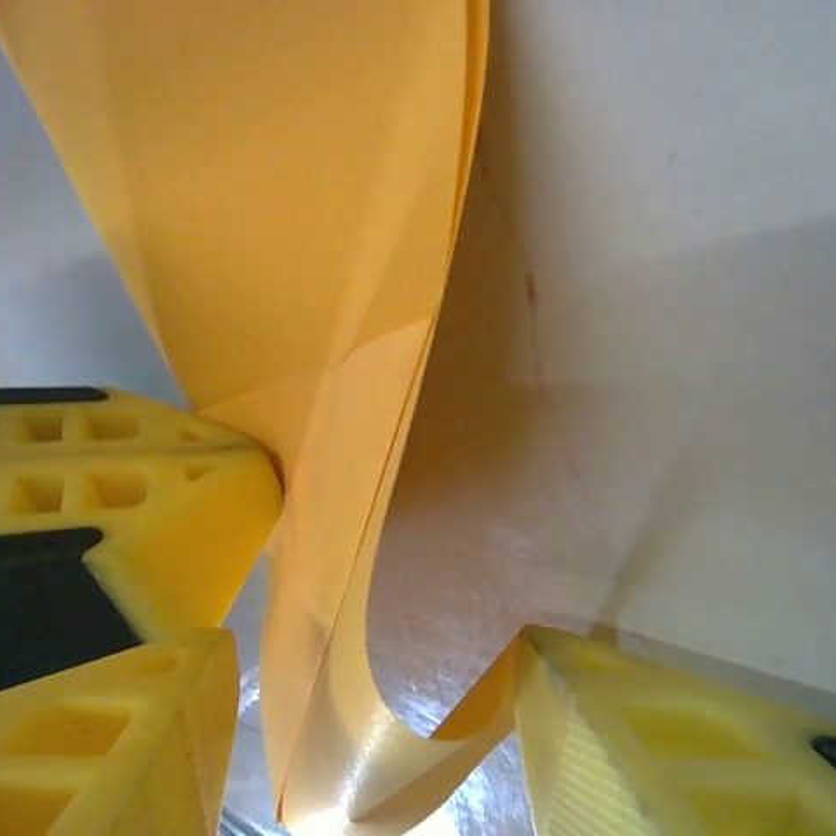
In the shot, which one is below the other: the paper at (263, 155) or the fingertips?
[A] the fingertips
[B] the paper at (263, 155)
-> A
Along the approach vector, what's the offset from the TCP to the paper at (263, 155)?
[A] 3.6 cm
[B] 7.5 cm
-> A
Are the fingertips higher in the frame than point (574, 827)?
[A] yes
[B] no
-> A
